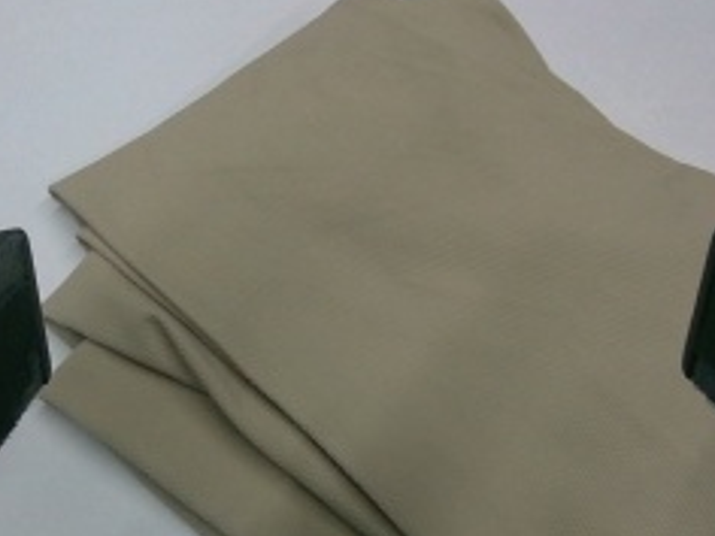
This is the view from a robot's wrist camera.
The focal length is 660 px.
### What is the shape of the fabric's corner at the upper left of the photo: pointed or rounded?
The corner is pointed.

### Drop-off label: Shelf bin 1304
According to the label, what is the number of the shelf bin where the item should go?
The item should go in shelf bin 1304.

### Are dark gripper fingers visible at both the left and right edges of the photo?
Yes, on both sides.

### Distance, the surface at x=156, y=489 to the surface at x=80, y=146 (inches)?
4.6

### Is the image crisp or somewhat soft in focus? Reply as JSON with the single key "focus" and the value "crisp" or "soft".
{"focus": "soft"}

### Which is nearer to the camera, would you say: the surface at x=371, y=113 or the surface at x=334, y=334?
surface at x=334, y=334

### What is the depth value of the cloth located at x=404, y=258 (inches)?
7.2

### Based on this photo, what's the distance between the surface at x=334, y=334 and the cloth located at x=404, y=258 (inches)?
1.2

